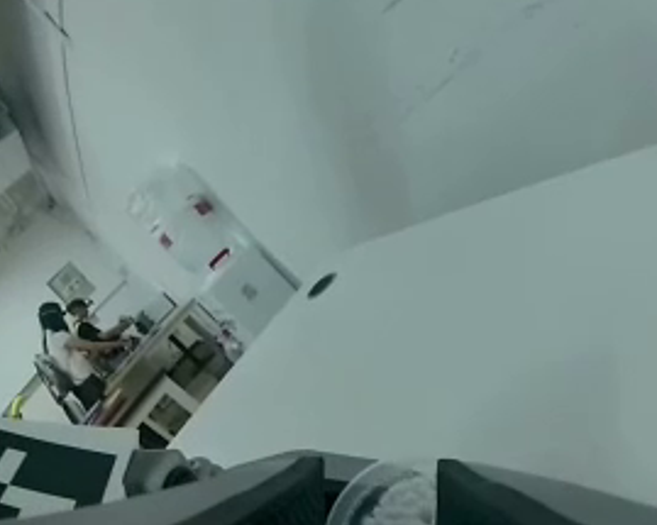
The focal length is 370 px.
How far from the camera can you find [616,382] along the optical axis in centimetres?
17.1

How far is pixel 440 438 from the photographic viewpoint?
24.1 centimetres

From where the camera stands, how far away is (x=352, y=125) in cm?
79.5

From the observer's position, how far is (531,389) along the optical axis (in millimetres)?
214

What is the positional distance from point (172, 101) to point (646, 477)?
144.3 centimetres

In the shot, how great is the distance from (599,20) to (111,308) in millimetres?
5959

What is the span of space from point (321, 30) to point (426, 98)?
0.828 ft

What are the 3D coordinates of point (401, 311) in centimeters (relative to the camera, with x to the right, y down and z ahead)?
(8.3, 5.6, 41.2)

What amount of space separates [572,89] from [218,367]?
161.27 inches

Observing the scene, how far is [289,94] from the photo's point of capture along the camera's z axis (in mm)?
847

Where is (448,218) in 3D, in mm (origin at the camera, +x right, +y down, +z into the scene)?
(171, -64, 511)

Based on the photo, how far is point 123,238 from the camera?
3.597 m

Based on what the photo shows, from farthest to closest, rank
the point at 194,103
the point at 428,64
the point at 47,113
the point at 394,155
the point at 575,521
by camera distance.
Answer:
the point at 47,113 → the point at 194,103 → the point at 394,155 → the point at 428,64 → the point at 575,521

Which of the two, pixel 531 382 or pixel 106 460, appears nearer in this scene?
pixel 106 460

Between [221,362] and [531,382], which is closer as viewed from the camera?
[531,382]

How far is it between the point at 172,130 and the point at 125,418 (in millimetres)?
1059

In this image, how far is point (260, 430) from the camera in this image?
433 millimetres

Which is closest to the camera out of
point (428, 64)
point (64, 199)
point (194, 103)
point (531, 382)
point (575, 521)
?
point (575, 521)

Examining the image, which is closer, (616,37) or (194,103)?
(616,37)

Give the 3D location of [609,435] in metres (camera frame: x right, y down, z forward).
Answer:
(0.148, 0.094, 0.153)

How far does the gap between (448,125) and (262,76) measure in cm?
48.4

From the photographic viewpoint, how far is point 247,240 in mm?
1580

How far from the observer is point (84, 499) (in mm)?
103
